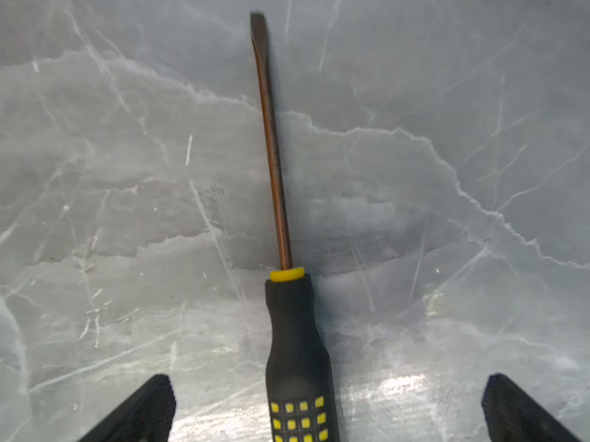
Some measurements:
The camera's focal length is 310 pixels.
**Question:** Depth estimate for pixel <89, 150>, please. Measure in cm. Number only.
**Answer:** 14.3

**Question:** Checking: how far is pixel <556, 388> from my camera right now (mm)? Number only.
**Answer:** 123

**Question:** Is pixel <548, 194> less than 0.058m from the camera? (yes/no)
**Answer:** no

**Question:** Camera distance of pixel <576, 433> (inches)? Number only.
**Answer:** 4.8

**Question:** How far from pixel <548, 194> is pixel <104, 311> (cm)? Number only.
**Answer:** 19.7

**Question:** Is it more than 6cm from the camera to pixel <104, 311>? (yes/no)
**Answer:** yes

